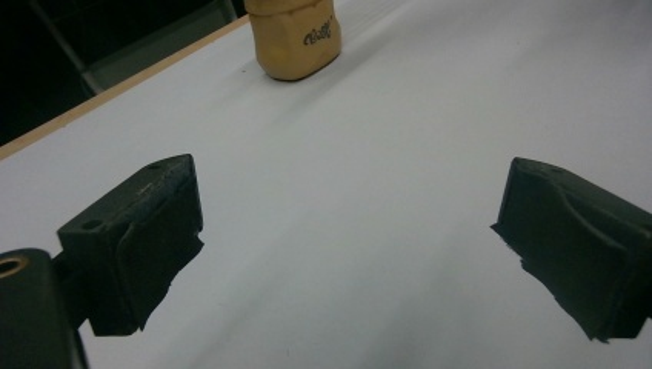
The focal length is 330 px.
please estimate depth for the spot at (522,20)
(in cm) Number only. 30.4
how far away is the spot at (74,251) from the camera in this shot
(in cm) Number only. 6.4
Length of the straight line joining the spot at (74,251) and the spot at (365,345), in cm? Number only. 11.0
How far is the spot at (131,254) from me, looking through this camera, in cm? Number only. 6.9
